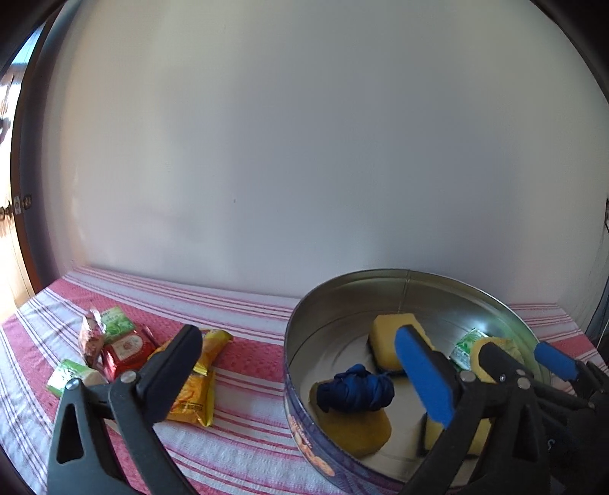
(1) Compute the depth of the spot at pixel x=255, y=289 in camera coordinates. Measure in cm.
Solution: 35.6 centimetres.
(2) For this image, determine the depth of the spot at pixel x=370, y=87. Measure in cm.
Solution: 22.1 centimetres.
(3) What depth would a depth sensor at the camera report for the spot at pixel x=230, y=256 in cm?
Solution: 34.0 centimetres.
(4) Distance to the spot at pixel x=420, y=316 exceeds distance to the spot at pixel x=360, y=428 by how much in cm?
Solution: 15.5 centimetres.
